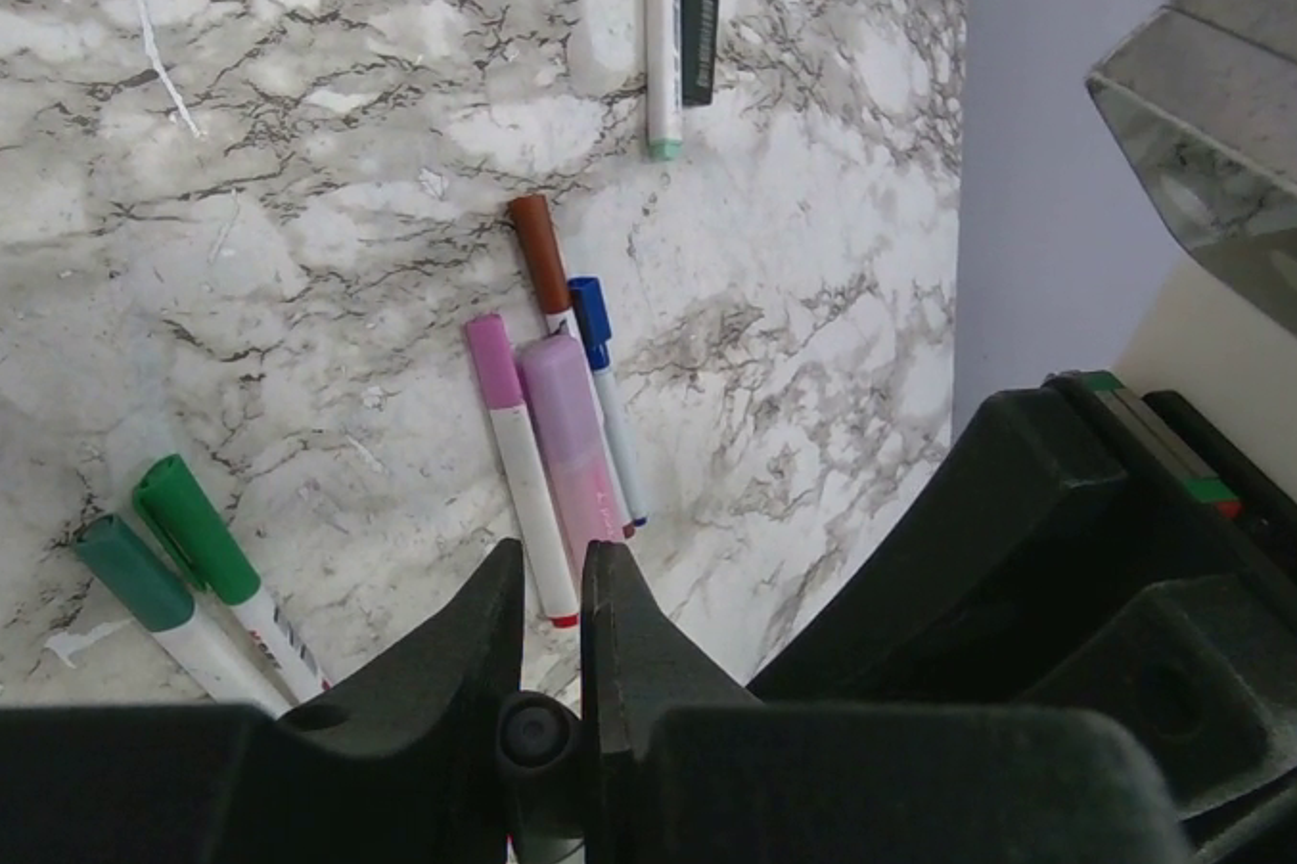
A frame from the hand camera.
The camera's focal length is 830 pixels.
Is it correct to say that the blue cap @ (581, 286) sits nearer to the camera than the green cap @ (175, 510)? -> no
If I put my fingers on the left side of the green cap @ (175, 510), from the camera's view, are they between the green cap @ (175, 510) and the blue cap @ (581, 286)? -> no
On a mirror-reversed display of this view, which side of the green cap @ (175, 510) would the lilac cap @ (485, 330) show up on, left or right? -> left
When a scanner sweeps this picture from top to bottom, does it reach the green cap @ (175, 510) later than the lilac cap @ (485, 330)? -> yes
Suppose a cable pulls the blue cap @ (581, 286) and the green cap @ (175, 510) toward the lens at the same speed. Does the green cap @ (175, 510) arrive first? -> yes
